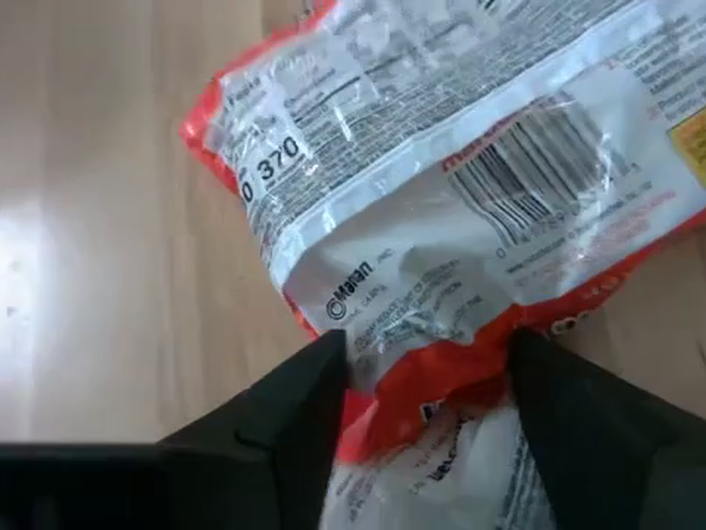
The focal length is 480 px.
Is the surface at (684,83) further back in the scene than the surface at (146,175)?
No
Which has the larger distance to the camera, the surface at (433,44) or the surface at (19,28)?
The surface at (19,28)
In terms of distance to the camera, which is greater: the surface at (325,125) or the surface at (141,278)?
The surface at (141,278)
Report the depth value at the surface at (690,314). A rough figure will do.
11 centimeters
